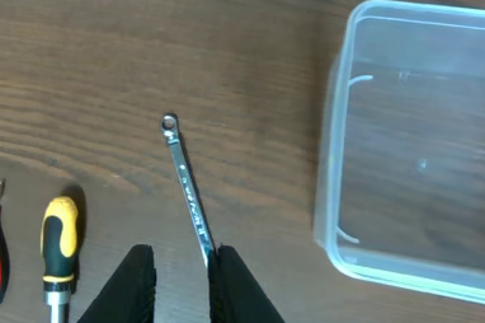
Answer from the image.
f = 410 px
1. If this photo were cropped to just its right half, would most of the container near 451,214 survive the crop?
Yes.
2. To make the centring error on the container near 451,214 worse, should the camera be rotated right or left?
Left.
